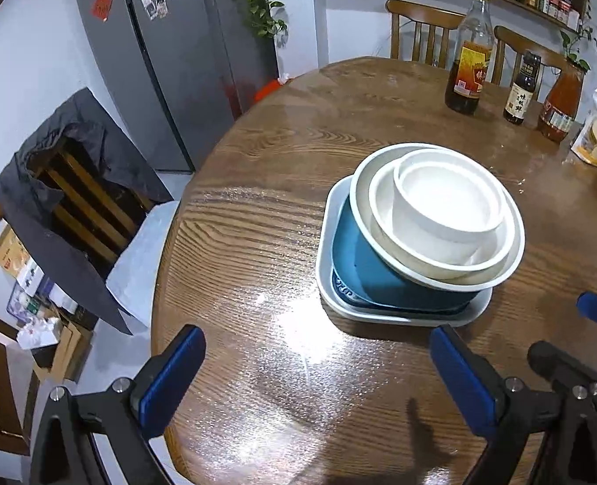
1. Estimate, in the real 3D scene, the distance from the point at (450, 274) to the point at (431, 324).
2.1 inches.
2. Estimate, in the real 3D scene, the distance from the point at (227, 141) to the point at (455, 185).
12.5 inches.
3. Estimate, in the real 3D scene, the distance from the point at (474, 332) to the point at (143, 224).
35.7 inches.
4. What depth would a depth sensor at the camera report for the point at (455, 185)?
7.1 inches.
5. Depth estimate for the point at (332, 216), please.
8.8 inches.
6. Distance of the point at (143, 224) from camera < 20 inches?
No.
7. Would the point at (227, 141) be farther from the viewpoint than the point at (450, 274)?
Yes.
